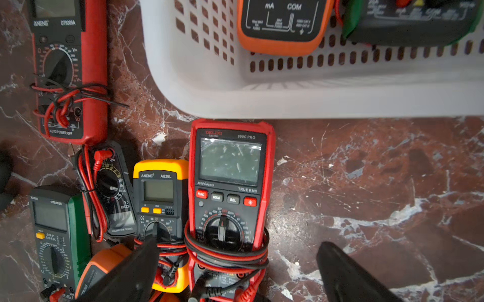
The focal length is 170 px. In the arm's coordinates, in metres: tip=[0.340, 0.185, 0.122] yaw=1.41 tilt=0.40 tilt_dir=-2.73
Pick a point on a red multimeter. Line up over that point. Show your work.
Red multimeter: at (68, 23)
Going straight down, the gripper lands at: (252, 202)
Gap right in the picture ≈ -0.212 m
Gap up in the picture ≈ 0.170 m
Picture right, in the arm's axes = (cos(yaw), sin(yaw)) = (cos(1.41), sin(1.41)) = (0.160, 0.987)
Picture up, in the arm's axes = (-sin(yaw), cos(yaw)) = (-0.987, 0.160)
Move = gap right × picture right + gap up × picture up = -0.212 × (0.160, 0.987) + 0.170 × (-0.987, 0.160) = (-0.202, -0.182) m
New position = tip + move = (0.340, 0.185) + (-0.202, -0.182) = (0.138, 0.003) m
Distance to move = √((-0.202)² + (-0.182)²) = 0.272 m
Lined up already (within 0.02 m)? 0.272 ≥ 0.02, so no
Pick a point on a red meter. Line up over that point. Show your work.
Red meter: at (232, 148)
Going straight down, the gripper lands at: (252, 202)
Gap right in the picture ≈ -0.020 m
Gap up in the picture ≈ 0.045 m
Picture right, in the arm's axes = (cos(yaw), sin(yaw)) = (cos(1.41), sin(1.41)) = (0.160, 0.987)
Picture up, in the arm's axes = (-sin(yaw), cos(yaw)) = (-0.987, 0.160)
Move = gap right × picture right + gap up × picture up = -0.020 × (0.160, 0.987) + 0.045 × (-0.987, 0.160) = (-0.048, -0.013) m
New position = tip + move = (0.340, 0.185) + (-0.048, -0.013) = (0.292, 0.172) m
Distance to move = √((-0.048)² + (-0.013)²) = 0.050 m
Lined up already (within 0.02 m)? 0.050 ≥ 0.02, so no
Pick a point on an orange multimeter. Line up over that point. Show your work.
Orange multimeter: at (281, 27)
Going straight down, the gripper lands at: (252, 202)
Gap right in the picture ≈ 0.020 m
Gap up in the picture ≈ 0.140 m
Picture right, in the arm's axes = (cos(yaw), sin(yaw)) = (cos(1.41), sin(1.41)) = (0.160, 0.987)
Picture up, in the arm's axes = (-sin(yaw), cos(yaw)) = (-0.987, 0.160)
Move = gap right × picture right + gap up × picture up = 0.020 × (0.160, 0.987) + 0.140 × (-0.987, 0.160) = (-0.135, 0.042) m
New position = tip + move = (0.340, 0.185) + (-0.135, 0.042) = (0.205, 0.227) m
Distance to move = √((-0.135)² + 0.042²) = 0.141 m
Lined up already (within 0.02 m)? 0.141 ≥ 0.02, so no
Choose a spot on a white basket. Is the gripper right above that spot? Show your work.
White basket: at (219, 90)
Going straight down, the gripper lands at: (252, 202)
Gap right in the picture ≈ -0.012 m
Gap up in the picture ≈ 0.082 m
Picture right, in the arm's axes = (cos(yaw), sin(yaw)) = (cos(1.41), sin(1.41)) = (0.160, 0.987)
Picture up, in the arm's axes = (-sin(yaw), cos(yaw)) = (-0.987, 0.160)
Move = gap right × picture right + gap up × picture up = -0.012 × (0.160, 0.987) + 0.082 × (-0.987, 0.160) = (-0.083, 0.001) m
New position = tip + move = (0.340, 0.185) + (-0.083, 0.001) = (0.257, 0.186) m
Distance to move = √((-0.083)² + 0.001²) = 0.083 m
Lined up (within 0.02 m)? 0.083 ≥ 0.02, so no
